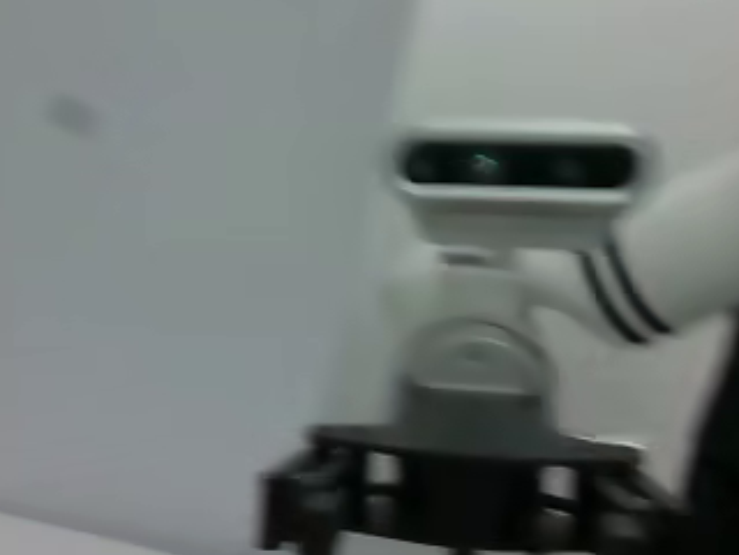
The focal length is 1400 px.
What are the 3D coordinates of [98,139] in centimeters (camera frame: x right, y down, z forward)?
(-17.3, -8.8, 88.7)

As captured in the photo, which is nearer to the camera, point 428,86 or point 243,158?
point 243,158

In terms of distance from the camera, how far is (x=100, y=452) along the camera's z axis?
35.30 inches

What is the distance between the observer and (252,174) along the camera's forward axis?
88.8cm

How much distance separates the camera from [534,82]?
1.795m

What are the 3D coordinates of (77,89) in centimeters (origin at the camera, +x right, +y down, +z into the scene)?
(-18.7, -12.1, 88.6)

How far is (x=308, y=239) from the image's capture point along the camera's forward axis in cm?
89.0

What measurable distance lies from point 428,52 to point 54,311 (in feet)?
3.256

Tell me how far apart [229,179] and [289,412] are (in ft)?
0.501

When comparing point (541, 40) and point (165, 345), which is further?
point (541, 40)

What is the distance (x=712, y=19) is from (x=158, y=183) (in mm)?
1086

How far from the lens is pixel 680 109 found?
5.887ft

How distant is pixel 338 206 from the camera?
89.0 centimetres

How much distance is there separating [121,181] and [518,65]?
0.991 meters

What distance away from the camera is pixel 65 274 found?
2.925 feet

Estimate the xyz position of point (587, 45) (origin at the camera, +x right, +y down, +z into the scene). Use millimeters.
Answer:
(271, -291, 1791)

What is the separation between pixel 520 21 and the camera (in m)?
1.790

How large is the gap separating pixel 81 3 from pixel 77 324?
20.8 centimetres

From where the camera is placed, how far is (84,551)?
85.5cm

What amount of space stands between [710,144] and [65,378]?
1.115 meters

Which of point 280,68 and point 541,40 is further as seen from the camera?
point 541,40
